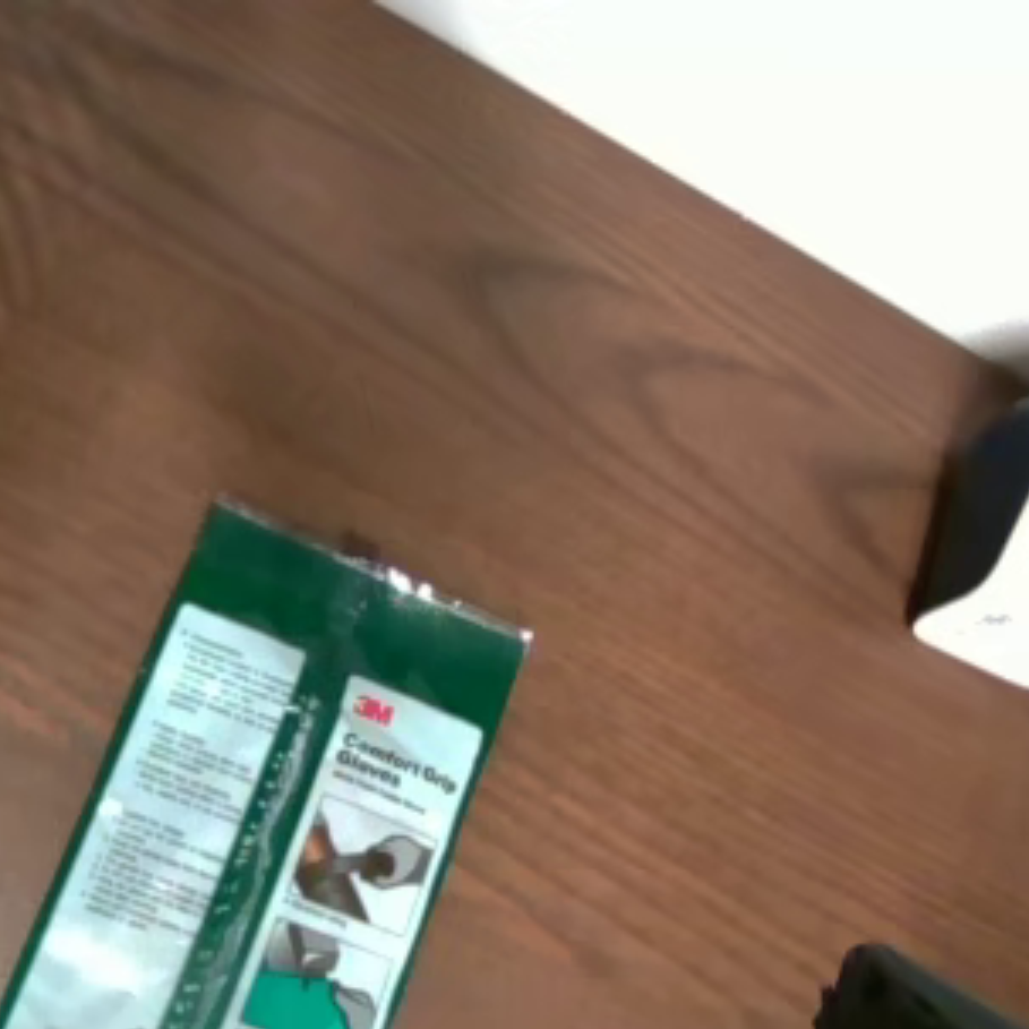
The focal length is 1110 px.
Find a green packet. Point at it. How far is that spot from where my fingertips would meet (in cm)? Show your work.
Where the fingertips would meet: at (349, 1004), depth: about 9.5 cm
Green packet: at (205, 989), depth: about 39.5 cm
Forward = object depth - fingertip depth = 39.5 - 9.5 = 30.0 cm
Right of the fingertips: about -5.5 cm
Down from the fingertips: about 10.1 cm
Distance = sqrt(forward^2 + right^2 + down^2) = sqrt(30.0^2 + (-5.5)^2 + 10.1^2) = 32.1 cm
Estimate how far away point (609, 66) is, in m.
0.478
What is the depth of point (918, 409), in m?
0.533
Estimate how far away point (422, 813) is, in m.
0.429
